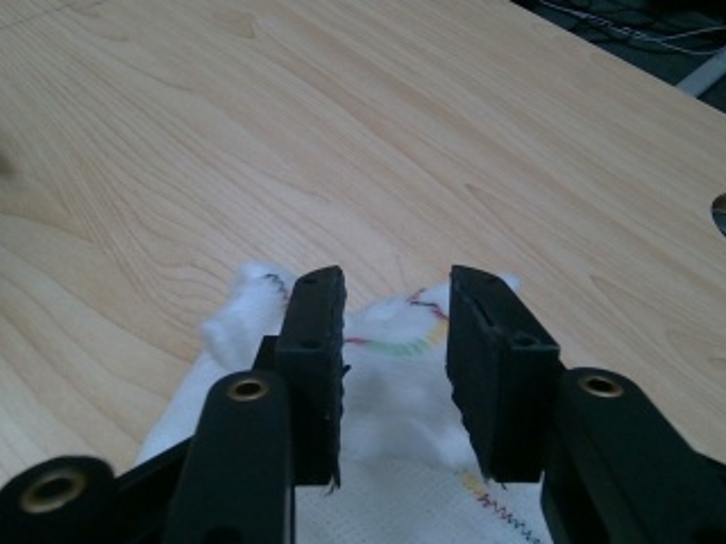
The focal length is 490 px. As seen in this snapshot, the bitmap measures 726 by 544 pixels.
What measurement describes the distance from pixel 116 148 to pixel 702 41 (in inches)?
77.81

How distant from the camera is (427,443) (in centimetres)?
16.8

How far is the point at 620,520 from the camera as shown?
0.052 meters

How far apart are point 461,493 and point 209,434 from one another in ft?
0.444

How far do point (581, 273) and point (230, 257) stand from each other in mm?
164

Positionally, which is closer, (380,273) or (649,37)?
(380,273)

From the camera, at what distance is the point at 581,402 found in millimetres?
66

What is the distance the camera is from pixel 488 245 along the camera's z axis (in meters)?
0.238

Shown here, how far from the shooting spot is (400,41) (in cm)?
32.8

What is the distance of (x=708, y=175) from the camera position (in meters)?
0.285

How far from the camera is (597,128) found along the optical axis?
0.978 feet

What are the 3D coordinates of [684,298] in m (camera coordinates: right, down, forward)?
(0.151, 0.012, 0.233)

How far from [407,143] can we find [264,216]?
0.303 ft

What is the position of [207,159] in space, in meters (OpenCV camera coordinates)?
(-0.079, -0.057, 0.250)

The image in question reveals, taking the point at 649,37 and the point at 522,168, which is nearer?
the point at 522,168

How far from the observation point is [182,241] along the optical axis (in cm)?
22.1
